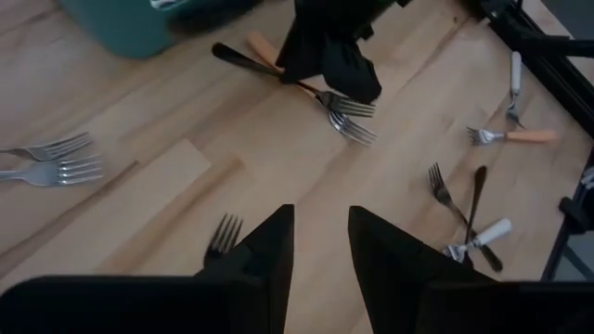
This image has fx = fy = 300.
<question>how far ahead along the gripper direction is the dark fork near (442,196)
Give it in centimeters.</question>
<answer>approx. 27.5cm</answer>
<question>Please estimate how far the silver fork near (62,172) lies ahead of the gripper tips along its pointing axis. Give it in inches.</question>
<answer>approx. 6.3in</answer>
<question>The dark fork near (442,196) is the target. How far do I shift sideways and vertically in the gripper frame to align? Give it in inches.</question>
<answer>right by 7.2in, then down by 4.6in</answer>
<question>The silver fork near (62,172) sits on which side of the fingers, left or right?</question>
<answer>left</answer>
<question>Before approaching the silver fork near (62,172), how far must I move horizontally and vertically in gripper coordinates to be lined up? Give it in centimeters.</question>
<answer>left by 23.0cm, then down by 4.1cm</answer>
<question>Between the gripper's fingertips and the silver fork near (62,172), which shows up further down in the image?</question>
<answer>the gripper's fingertips</answer>
